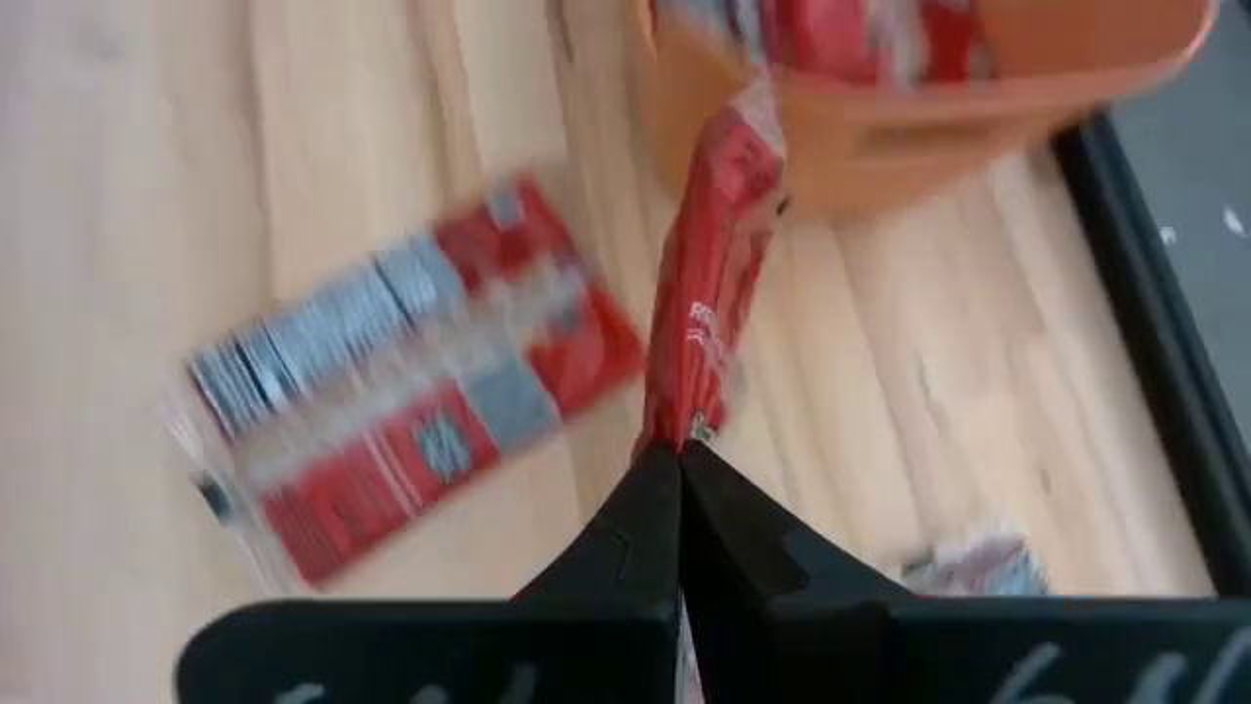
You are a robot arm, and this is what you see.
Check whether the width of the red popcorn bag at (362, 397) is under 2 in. No.
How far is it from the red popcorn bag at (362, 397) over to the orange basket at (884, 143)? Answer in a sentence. The 3D distance between the red popcorn bag at (362, 397) and the orange basket at (884, 143) comes to 8.9 in.
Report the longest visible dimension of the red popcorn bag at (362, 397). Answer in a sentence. At its longest, the red popcorn bag at (362, 397) measures roughly 7.2 in.
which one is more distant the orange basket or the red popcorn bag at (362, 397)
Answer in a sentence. Of the orange basket and the red popcorn bag at (362, 397), the one with the larger depth is the red popcorn bag.
